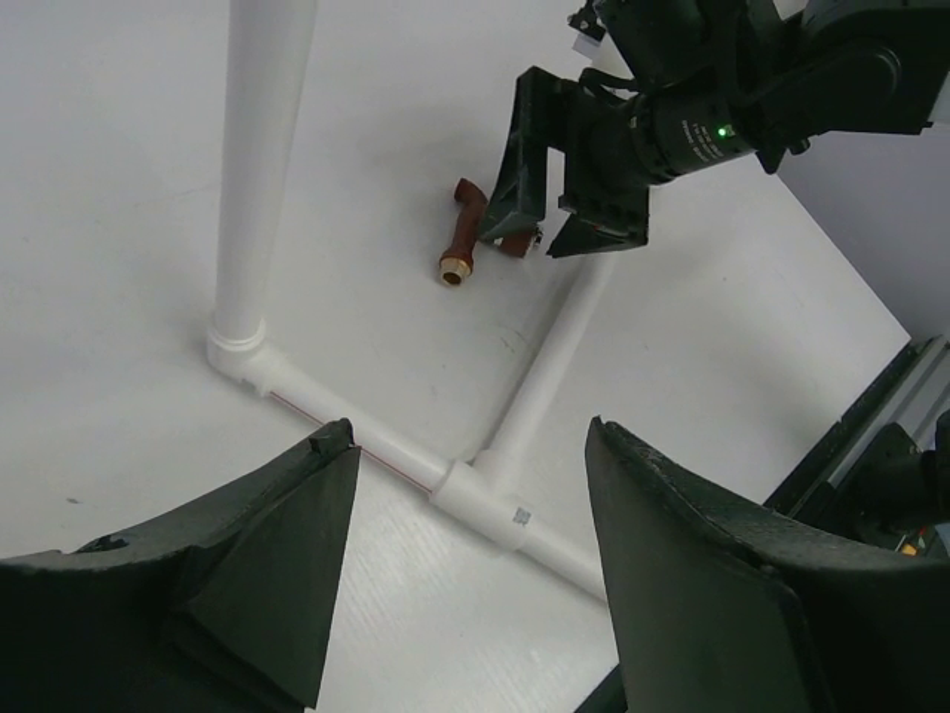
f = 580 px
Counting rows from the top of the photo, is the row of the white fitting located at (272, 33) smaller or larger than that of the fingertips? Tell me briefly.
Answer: The row number is smaller for the white fitting located at (272, 33).
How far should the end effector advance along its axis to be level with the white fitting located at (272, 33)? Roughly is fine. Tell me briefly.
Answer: 12 centimeters in the pointing direction.
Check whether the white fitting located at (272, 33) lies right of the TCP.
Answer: no
